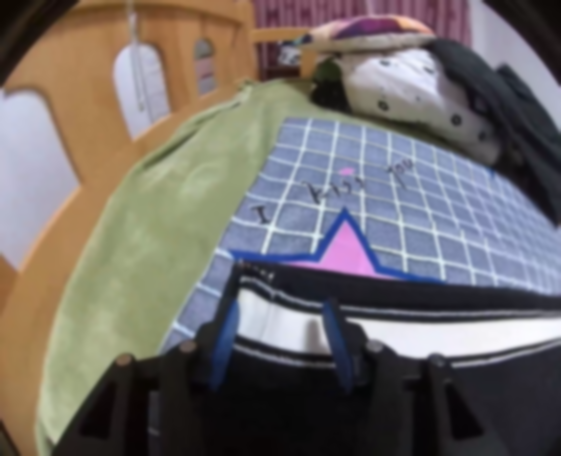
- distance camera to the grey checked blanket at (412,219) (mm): 209
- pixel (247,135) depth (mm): 342
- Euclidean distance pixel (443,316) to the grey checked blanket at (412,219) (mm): 113
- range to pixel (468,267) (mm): 165
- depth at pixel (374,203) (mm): 231
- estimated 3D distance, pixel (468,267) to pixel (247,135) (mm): 354
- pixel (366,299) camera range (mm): 141
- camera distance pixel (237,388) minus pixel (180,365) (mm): 41
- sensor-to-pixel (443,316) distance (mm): 125
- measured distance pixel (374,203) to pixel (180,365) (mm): 232
